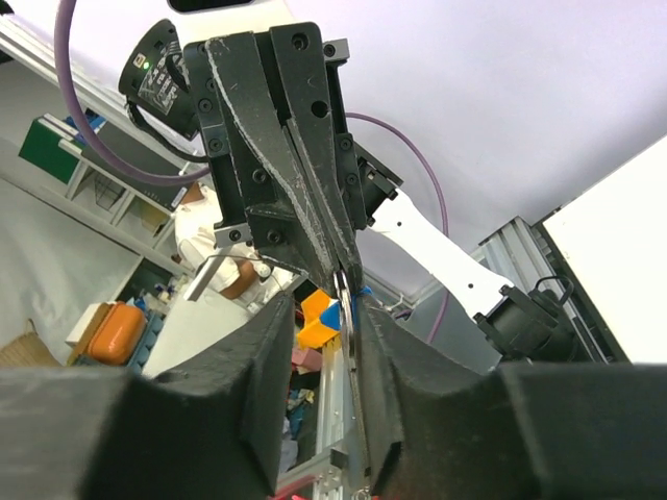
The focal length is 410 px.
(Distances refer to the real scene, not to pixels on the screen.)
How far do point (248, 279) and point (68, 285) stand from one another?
5.531 feet

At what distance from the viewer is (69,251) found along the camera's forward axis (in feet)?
8.83

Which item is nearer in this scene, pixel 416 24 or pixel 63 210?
pixel 416 24

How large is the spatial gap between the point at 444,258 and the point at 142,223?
286.2 cm

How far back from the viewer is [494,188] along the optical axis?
737mm

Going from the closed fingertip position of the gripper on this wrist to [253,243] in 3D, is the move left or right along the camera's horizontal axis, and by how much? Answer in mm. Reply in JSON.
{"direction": "left", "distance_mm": 35}

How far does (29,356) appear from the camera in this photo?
1.90 metres

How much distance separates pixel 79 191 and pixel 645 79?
3.07 m

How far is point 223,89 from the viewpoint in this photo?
0.17m

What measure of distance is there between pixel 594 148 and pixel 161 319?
99.77 inches

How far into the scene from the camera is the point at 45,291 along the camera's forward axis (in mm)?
2454

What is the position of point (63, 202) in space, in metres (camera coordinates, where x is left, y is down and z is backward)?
(1.787, -0.306, -2.706)

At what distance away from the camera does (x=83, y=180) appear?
2736mm

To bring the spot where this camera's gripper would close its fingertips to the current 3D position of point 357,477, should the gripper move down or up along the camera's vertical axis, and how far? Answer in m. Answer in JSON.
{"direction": "down", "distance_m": 0.395}

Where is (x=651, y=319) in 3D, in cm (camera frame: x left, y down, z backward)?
(-39.3, 8.7, -49.6)

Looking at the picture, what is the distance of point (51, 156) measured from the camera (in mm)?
2572

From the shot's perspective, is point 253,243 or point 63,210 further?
point 63,210

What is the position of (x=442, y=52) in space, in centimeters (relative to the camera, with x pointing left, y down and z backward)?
(-16.6, -29.2, -60.7)

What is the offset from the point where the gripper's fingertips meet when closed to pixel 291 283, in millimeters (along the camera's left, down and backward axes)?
(138, 106, -1305)

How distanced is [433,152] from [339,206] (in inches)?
23.58

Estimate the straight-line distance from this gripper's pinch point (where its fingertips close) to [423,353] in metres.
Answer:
0.06

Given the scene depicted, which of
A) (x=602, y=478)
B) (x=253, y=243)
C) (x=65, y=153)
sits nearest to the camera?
(x=602, y=478)

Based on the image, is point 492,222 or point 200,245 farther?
point 200,245

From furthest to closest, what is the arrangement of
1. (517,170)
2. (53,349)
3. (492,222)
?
(53,349) > (492,222) > (517,170)

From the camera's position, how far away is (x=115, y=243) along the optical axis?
9.654 ft

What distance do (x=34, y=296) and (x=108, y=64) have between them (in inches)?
91.62

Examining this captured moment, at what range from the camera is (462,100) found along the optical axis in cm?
65.0
